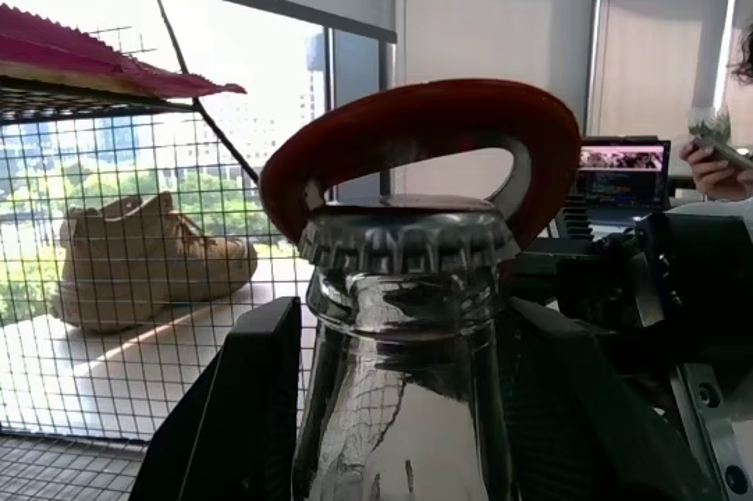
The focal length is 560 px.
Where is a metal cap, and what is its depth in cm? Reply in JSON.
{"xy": [400, 235], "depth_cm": 7.5}
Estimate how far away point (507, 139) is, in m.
0.072
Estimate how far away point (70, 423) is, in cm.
37.6
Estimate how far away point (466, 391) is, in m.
0.083
